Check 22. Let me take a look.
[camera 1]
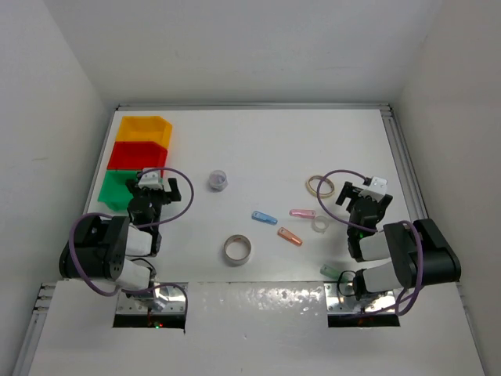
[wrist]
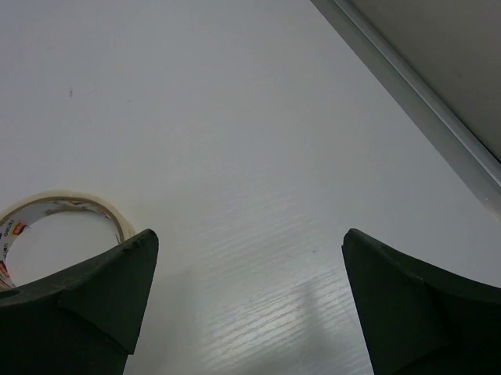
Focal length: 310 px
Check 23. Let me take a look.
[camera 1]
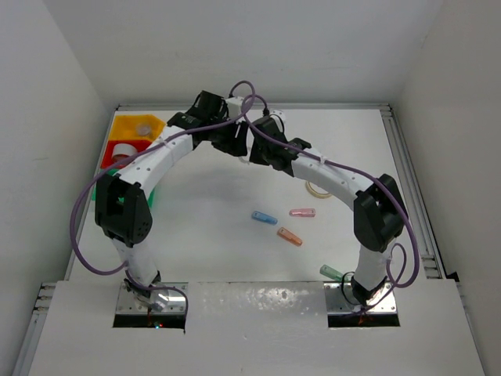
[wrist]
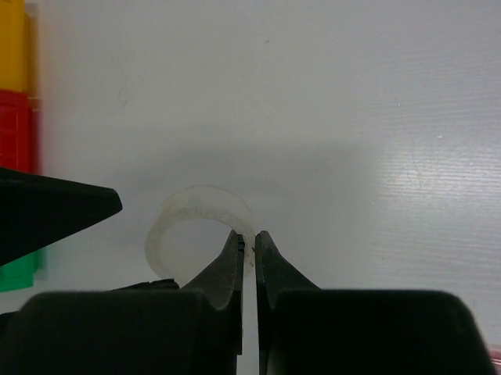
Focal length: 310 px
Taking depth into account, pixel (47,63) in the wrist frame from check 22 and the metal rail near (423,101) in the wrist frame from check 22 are 370 mm apart.
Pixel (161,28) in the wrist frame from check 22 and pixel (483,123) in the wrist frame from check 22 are 340 mm apart.
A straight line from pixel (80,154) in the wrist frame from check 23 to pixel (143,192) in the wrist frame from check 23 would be 105 mm long.
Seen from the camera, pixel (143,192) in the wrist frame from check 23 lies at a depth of 351 mm.
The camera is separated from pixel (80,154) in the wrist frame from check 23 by 379 mm.
